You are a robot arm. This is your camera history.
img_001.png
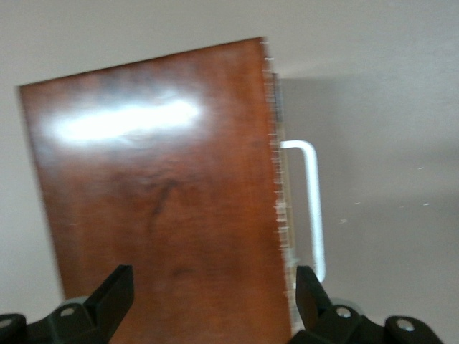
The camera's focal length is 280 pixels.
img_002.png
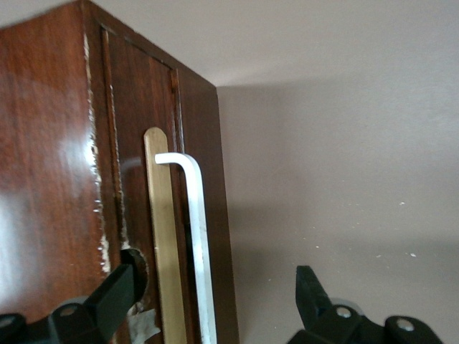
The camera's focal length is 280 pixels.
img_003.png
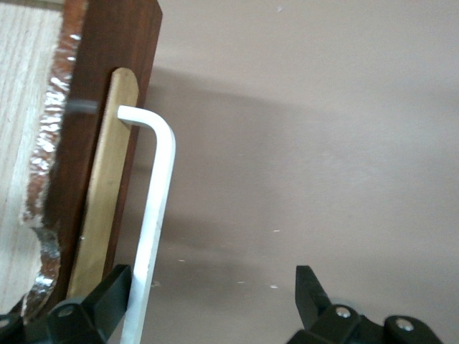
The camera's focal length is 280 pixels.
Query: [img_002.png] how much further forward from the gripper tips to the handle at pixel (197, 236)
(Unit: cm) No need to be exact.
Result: Something like 4 cm.
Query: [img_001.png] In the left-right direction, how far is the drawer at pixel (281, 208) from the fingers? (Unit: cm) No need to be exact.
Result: 5 cm right, more or less.
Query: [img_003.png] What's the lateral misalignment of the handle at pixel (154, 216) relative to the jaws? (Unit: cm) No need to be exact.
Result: Approximately 3 cm left.
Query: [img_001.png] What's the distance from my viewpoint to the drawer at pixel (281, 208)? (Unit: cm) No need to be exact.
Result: That's 25 cm.
